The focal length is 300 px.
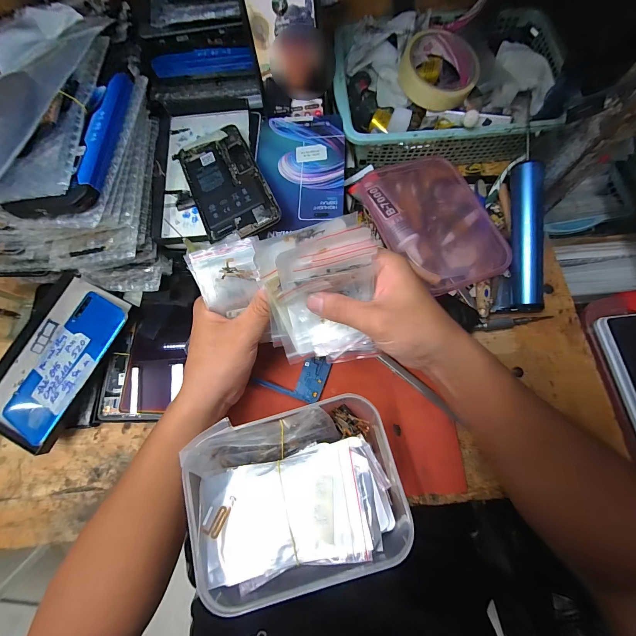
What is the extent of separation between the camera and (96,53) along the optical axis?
0.281m

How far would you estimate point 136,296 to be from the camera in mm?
352

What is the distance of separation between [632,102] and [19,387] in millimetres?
620

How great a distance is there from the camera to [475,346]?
0.785ft

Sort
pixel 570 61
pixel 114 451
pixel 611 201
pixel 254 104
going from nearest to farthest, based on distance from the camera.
pixel 114 451 < pixel 254 104 < pixel 570 61 < pixel 611 201

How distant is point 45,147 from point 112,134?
52 millimetres

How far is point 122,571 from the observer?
0.237 metres

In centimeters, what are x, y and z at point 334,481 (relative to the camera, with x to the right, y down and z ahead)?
(1.4, 14.0, 25.9)

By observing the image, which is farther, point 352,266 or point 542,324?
point 542,324

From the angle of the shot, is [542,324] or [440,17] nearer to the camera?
[542,324]

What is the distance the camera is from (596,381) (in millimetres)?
314

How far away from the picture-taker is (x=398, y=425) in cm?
31.5

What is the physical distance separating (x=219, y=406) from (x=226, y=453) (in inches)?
1.96

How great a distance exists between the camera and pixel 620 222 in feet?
1.676

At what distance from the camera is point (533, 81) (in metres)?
0.368

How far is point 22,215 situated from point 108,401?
0.194 metres

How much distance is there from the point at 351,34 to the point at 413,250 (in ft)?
0.955

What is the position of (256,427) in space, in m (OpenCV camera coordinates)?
(-0.055, 0.097, 0.268)

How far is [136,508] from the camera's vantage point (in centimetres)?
24.8

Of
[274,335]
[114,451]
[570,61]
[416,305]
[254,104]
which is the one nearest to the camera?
[416,305]

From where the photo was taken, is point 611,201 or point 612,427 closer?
point 612,427

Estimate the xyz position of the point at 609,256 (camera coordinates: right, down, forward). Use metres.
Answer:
(0.426, -0.090, 0.441)

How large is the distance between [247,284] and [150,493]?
0.192 metres
